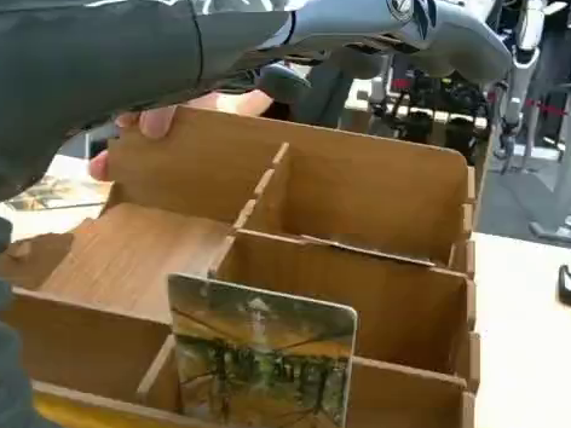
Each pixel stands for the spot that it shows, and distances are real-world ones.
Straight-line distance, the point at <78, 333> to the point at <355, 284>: 3 in.
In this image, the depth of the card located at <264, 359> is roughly 5 in.
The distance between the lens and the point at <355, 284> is 7 in.
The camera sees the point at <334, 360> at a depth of 5 in.
